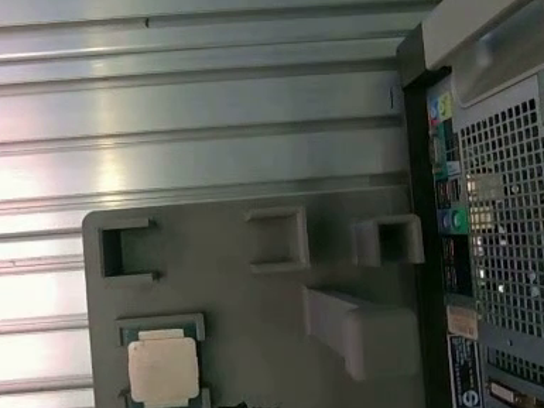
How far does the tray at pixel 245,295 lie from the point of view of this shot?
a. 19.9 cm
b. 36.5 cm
b

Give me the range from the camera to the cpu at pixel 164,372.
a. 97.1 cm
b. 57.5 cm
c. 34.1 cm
c

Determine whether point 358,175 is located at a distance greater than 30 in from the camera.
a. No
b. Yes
a

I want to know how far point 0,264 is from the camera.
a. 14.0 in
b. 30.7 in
a

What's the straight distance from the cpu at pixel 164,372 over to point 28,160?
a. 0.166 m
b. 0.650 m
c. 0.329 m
a

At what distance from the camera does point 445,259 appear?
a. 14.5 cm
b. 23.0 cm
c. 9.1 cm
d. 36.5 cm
d

